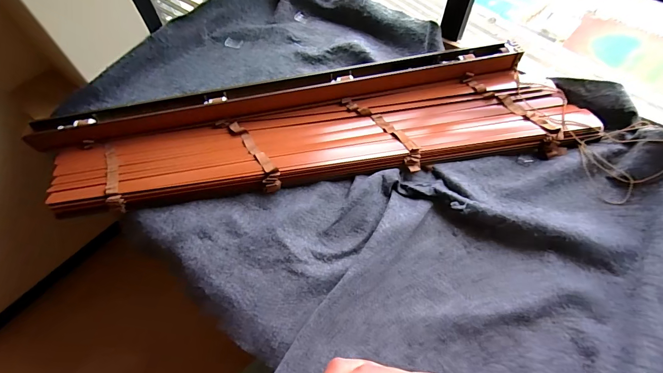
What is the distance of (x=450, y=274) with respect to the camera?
676mm

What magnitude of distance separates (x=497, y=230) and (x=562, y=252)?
0.440 feet

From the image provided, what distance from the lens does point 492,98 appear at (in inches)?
35.01

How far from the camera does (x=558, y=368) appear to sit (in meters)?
0.577

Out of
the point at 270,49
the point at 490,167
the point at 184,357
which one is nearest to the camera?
the point at 490,167

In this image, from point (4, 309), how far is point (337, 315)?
165.1cm

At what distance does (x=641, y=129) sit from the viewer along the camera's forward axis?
76.1 centimetres

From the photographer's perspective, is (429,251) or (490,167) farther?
(490,167)

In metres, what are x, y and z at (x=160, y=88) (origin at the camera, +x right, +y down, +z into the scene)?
(-0.549, -0.315, 1.034)

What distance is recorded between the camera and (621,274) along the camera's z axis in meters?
0.667

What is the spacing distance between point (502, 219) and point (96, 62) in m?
1.185

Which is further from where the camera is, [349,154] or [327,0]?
[327,0]

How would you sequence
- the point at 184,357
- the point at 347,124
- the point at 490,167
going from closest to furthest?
the point at 490,167 → the point at 347,124 → the point at 184,357

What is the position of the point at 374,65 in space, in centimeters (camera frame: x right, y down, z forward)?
(12.6, -35.5, 94.4)

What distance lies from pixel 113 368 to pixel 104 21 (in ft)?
5.642

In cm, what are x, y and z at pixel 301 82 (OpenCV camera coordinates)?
(-8.9, -30.6, 95.0)

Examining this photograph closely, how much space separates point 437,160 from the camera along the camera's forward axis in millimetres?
801

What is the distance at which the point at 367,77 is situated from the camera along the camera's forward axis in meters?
0.897

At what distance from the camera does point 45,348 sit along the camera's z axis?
1586mm

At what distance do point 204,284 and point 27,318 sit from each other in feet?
4.717

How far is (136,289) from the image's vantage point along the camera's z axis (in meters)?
1.717

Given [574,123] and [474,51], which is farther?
[474,51]

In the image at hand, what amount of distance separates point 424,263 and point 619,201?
489 mm
